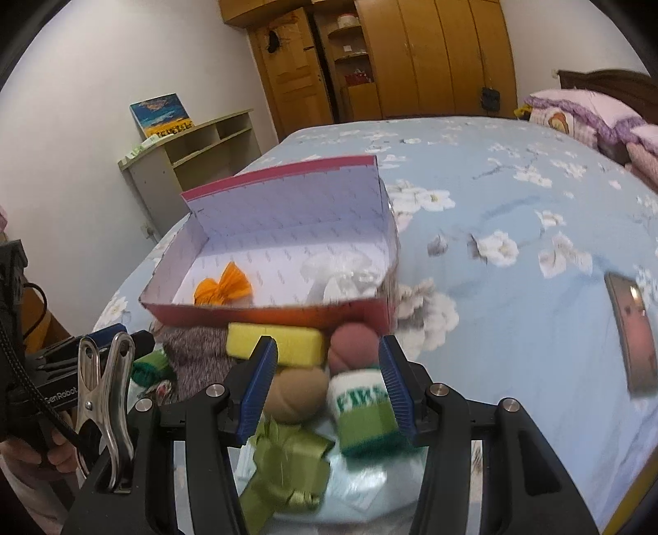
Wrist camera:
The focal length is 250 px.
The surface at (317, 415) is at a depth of 164mm.
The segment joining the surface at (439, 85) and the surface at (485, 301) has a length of 2791mm.
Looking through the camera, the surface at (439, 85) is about 1877mm away.
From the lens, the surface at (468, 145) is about 573mm away.
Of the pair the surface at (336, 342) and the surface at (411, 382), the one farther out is the surface at (336, 342).
